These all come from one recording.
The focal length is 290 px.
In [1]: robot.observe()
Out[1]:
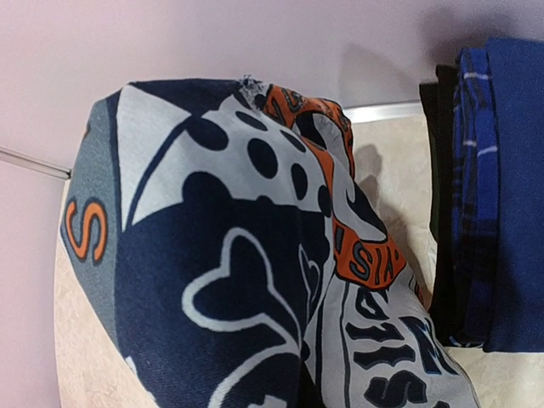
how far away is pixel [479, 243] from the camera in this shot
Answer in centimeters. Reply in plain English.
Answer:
The depth of pixel [479, 243] is 14.6 centimetres.
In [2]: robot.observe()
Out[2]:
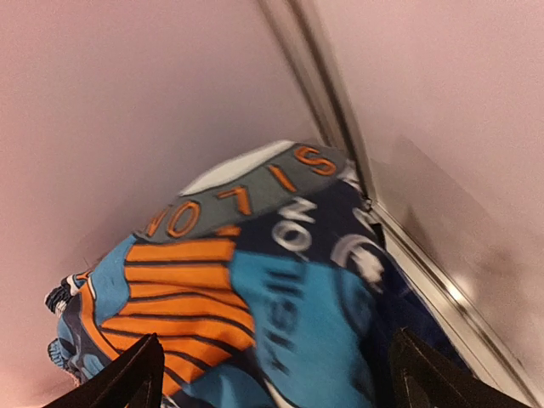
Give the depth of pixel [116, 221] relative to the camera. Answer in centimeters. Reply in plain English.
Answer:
From the lens, pixel [116, 221] is about 22.1 centimetres away.
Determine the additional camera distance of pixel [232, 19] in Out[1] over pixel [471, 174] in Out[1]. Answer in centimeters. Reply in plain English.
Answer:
Along the optical axis, pixel [232, 19] in Out[1] is offset behind pixel [471, 174] in Out[1] by 3.9 centimetres.
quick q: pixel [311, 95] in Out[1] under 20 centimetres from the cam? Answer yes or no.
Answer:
no
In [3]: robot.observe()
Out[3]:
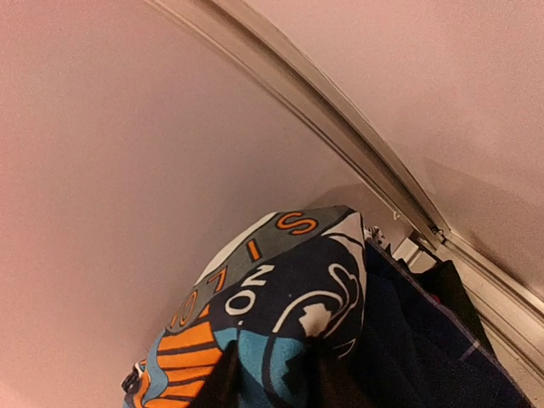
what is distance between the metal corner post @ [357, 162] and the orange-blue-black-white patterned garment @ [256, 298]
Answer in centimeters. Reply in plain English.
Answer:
The vector from the metal corner post @ [357, 162] to the orange-blue-black-white patterned garment @ [256, 298] has a length of 16.6 centimetres.
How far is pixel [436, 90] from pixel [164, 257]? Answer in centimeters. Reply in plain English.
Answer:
A string stretched from pixel [436, 90] to pixel [164, 257] would measure 20.8 centimetres.
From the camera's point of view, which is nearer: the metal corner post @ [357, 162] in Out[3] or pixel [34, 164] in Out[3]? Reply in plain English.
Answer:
Of the metal corner post @ [357, 162] in Out[3] and pixel [34, 164] in Out[3], nearest the camera position is pixel [34, 164] in Out[3].
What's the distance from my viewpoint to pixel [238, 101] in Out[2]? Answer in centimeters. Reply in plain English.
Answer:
The camera sees pixel [238, 101] in Out[2] at a depth of 21.1 centimetres.
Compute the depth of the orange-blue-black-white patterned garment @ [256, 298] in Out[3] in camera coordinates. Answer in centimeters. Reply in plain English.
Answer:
The estimated depth of the orange-blue-black-white patterned garment @ [256, 298] in Out[3] from the camera is 8.5 centimetres.
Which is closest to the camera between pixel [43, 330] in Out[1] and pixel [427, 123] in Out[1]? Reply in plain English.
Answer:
Between pixel [43, 330] in Out[1] and pixel [427, 123] in Out[1], the lens is nearest to pixel [427, 123] in Out[1].
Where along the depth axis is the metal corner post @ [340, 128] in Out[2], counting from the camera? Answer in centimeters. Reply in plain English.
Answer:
In camera coordinates, the metal corner post @ [340, 128] in Out[2] has a depth of 25.8 centimetres.
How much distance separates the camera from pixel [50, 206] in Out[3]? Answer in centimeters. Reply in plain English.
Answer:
Pixel [50, 206] in Out[3] sits 16.3 centimetres from the camera.
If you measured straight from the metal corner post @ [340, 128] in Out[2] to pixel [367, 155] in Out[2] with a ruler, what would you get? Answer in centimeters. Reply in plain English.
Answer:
The direct distance between the metal corner post @ [340, 128] in Out[2] and pixel [367, 155] in Out[2] works out to 5.5 centimetres.
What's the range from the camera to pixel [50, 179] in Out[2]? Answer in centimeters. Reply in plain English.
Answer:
Pixel [50, 179] in Out[2] has a depth from the camera of 16.7 centimetres.
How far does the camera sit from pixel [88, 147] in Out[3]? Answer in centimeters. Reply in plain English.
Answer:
The estimated depth of pixel [88, 147] in Out[3] from the camera is 16.0 centimetres.
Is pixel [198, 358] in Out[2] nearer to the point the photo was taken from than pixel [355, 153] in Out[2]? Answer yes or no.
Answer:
yes
